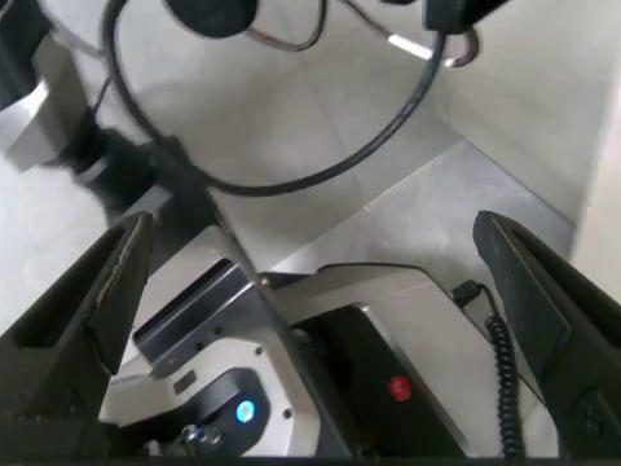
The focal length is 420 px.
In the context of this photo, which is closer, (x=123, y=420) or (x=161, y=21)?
(x=123, y=420)

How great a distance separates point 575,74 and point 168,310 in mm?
644

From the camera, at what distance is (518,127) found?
81.6 centimetres

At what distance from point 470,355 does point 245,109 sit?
0.51 meters

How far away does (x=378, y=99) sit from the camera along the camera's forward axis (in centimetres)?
81.0

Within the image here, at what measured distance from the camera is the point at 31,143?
35.4 centimetres

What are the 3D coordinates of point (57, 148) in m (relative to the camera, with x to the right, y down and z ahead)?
(-0.228, -0.076, 0.366)

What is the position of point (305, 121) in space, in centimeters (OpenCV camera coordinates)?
(-1.0, -20.8, 78.7)

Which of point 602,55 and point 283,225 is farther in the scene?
point 283,225

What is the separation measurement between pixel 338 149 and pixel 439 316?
43.4cm

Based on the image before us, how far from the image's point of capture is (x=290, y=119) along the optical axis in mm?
772

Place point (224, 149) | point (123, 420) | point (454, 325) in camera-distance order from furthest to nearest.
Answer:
point (224, 149)
point (454, 325)
point (123, 420)

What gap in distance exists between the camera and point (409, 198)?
91.8 cm

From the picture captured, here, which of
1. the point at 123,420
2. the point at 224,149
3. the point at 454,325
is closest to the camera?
the point at 123,420

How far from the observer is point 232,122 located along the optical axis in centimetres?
73.3

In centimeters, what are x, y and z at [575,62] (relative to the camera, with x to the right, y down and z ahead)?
(37.3, -24.1, 61.8)

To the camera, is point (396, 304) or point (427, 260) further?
point (427, 260)

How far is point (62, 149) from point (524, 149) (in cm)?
78.9

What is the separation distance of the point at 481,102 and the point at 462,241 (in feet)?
0.92

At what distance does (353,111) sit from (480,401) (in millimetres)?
545

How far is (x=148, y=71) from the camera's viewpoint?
2.041 feet

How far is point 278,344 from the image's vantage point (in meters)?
0.36

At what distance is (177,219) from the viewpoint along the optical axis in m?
0.43
